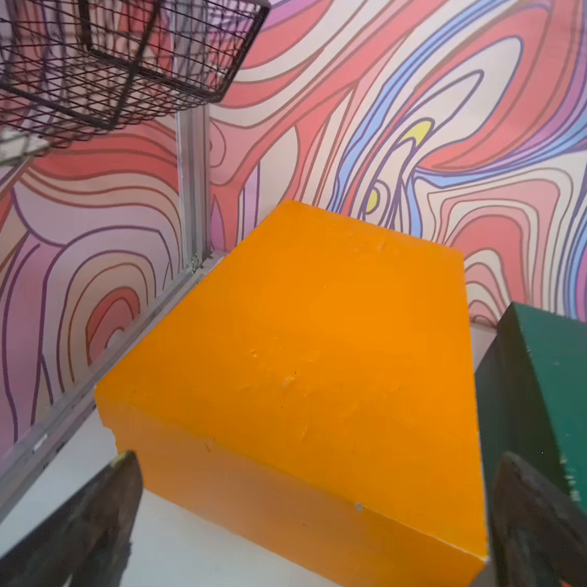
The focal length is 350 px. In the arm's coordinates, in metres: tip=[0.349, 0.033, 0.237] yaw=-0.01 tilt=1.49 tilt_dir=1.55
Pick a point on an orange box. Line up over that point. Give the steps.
Orange box: pixel (290, 406)
Going straight down, the gripper lands: below the picture
Offset right in the picture ≈ 0.005 m
Offset up in the picture ≈ 0.105 m
Picture right, in the arm's axes = (cos(yaw), sin(yaw)) = (cos(-0.01), sin(-0.01)) = (1.000, -0.010)
Picture up, in the arm's axes = (-sin(yaw), cos(yaw)) = (0.010, 1.000)
Move = offset right · picture right + offset up · picture up = 0.005 · (1.000, -0.010) + 0.105 · (0.010, 1.000) = (0.006, 0.105) m
Goal = tip + move = (0.349, 0.033) + (0.006, 0.105) = (0.355, 0.138) m
Length of the move = √(0.006² + 0.105²) = 0.105 m
Lined up before the move (within 0.02 m)? 0.105 ≥ 0.02, so no
